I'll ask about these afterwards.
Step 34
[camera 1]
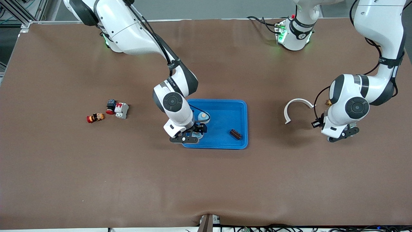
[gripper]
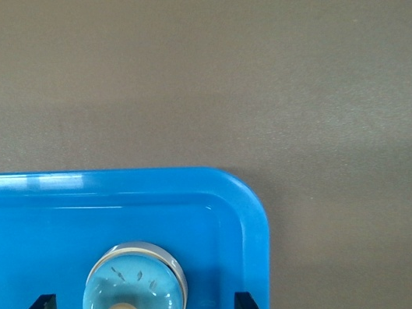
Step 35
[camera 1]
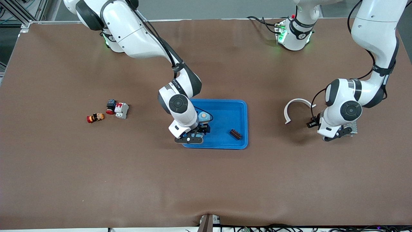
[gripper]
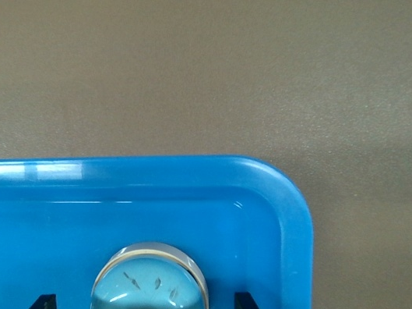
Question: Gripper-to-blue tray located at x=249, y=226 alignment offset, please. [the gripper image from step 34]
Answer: right: 0.055 meters, up: 0.041 meters

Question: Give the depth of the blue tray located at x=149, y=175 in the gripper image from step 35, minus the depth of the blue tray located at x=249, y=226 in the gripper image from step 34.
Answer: -0.021 meters

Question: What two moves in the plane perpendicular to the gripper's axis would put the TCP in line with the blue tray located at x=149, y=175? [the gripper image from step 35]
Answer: right: 0.003 meters, up: 0.068 meters

